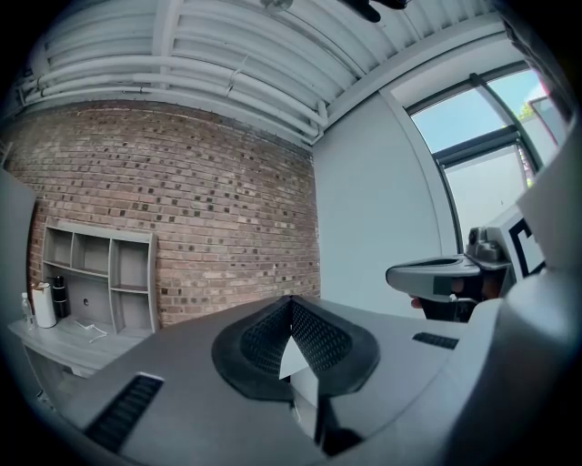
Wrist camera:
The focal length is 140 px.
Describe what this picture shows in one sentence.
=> A wide-angle view from a gripper camera shows a room with a brick wall, a pale desk with shelves on the left, a window on the right and a white beamed ceiling, with the gripper's dark textured fingers in the foreground.
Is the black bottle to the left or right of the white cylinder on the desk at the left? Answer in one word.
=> Right
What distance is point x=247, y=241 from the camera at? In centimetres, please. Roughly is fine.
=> 101 cm.
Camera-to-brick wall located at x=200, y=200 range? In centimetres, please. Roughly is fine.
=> 85 cm.
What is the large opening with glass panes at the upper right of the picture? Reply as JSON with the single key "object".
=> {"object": "window"}
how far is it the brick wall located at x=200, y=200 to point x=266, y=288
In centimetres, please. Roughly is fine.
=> 82 cm.
